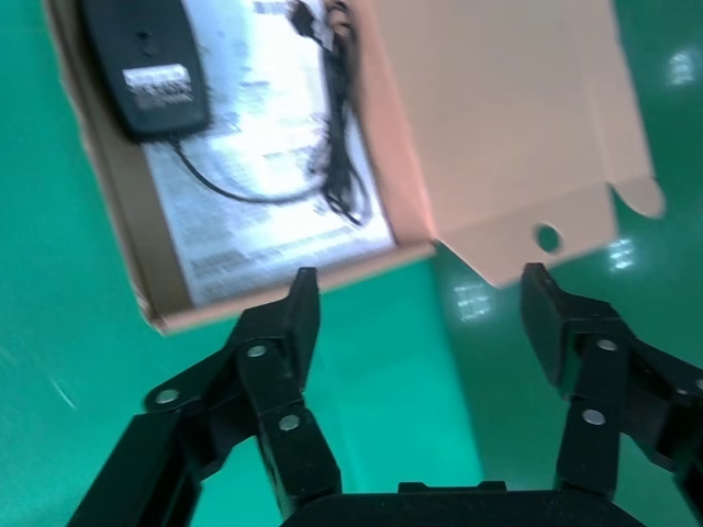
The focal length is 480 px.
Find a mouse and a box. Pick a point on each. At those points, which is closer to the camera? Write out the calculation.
Mouse: at (137, 30), depth ≈ 28.9 cm
Box: at (500, 118), depth ≈ 34.6 cm
Depths: 28.9 < 34.6
Answer: mouse
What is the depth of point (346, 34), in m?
0.338
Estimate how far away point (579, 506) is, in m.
0.068
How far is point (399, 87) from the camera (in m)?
0.317
